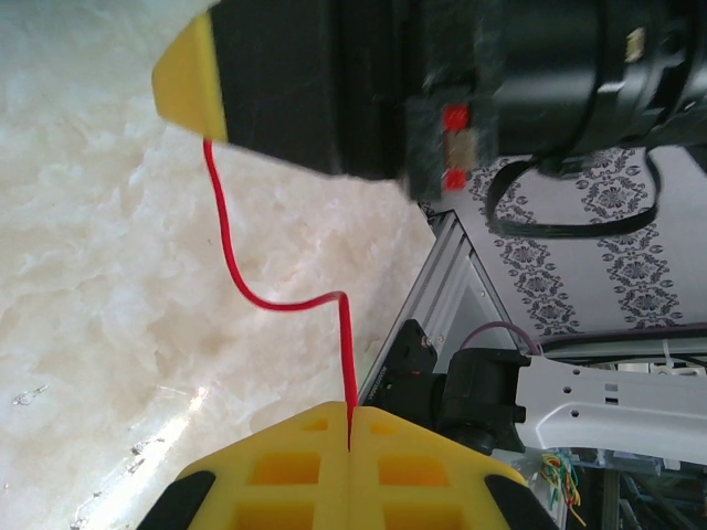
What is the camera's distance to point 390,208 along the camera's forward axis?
530mm

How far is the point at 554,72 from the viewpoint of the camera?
0.115 metres

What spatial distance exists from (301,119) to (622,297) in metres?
0.654

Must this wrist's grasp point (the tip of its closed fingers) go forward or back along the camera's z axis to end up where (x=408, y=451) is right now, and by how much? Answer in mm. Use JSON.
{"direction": "back", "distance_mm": 22}

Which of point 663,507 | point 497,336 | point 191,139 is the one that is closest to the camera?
point 191,139

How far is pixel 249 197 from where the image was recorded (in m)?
0.372

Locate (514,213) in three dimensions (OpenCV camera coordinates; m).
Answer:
(0.237, -0.078, 0.612)

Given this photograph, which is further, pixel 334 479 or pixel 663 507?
pixel 663 507

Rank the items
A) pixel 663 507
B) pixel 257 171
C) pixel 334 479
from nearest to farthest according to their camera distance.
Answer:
1. pixel 334 479
2. pixel 257 171
3. pixel 663 507

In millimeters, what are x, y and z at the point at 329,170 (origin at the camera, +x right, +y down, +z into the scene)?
(-5, -29, 127)

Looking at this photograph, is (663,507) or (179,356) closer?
(179,356)

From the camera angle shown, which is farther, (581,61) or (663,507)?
(663,507)

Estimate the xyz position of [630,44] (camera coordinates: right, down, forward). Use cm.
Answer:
(7.5, -5.9, 11.4)

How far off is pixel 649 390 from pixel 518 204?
33.5cm

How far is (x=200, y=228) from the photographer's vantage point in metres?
0.333

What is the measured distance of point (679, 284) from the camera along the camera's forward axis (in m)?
0.574

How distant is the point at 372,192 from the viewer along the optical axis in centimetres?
50.9

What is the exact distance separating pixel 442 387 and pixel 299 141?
0.344 m

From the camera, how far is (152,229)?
0.304 meters

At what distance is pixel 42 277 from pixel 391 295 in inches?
13.43

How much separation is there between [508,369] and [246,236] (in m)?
0.249

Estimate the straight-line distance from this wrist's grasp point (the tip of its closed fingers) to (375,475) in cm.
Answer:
2.9

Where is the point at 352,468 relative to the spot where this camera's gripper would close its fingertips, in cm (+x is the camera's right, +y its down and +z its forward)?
(0.0, -0.4, -2.8)

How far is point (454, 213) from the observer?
0.657 metres

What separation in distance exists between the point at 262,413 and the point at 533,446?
0.215 m

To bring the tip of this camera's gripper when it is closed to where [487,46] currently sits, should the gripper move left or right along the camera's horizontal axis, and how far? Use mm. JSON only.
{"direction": "right", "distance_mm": 30}

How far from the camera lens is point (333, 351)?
1.363 ft
